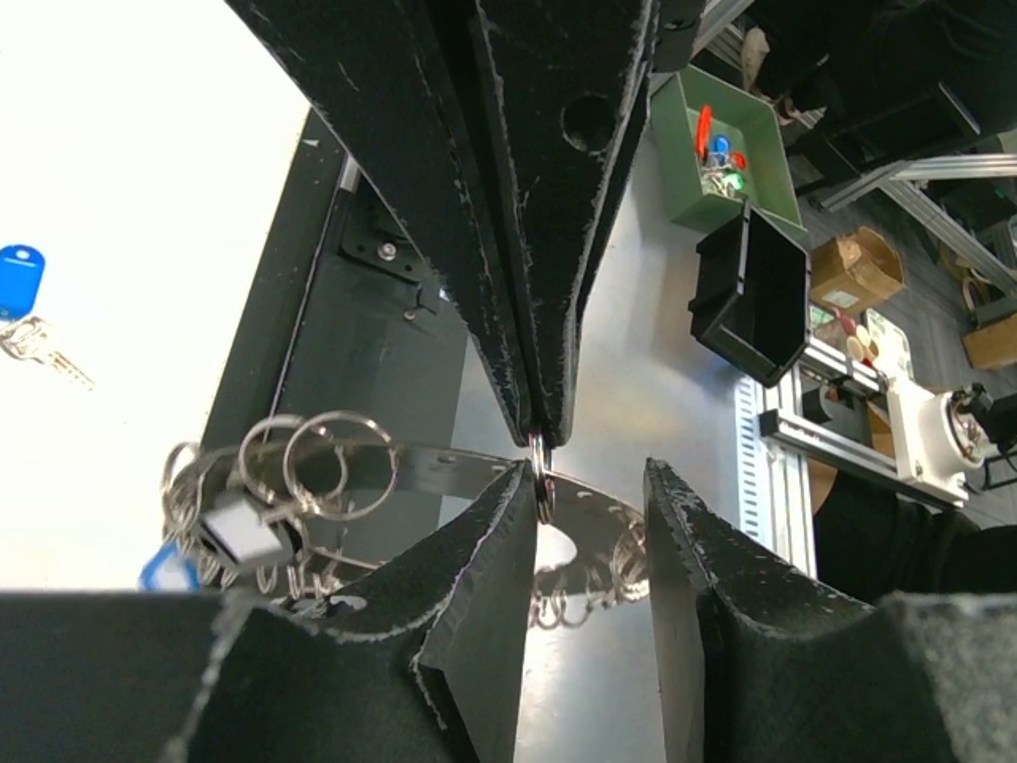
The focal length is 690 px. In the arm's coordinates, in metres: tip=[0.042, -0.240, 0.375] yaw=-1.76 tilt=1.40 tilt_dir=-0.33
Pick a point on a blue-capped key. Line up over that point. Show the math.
Blue-capped key: pixel (19, 263)
Spot straight below the gripper: (217, 638)
Offset right in the image ≈ -0.155 m
Offset up in the image ≈ 0.191 m
Image right, in the arm's axes = (cos(yaw), sin(yaw)) = (cos(-1.76), sin(-1.76)) = (-0.188, -0.982)
Image up, in the arm's axes = (-sin(yaw), cos(yaw)) = (0.982, -0.188)
Move = offset right × image right + offset up × image up = -0.155 × (-0.188, -0.982) + 0.191 × (0.982, -0.188) = (0.217, 0.116) m
New position = tip + move = (0.042, -0.240) + (0.217, 0.116) = (0.259, -0.124) m
Length of the move = √(0.217² + 0.116²) = 0.246 m
Lined up already (within 0.02 m)? 0.246 ≥ 0.02, so no
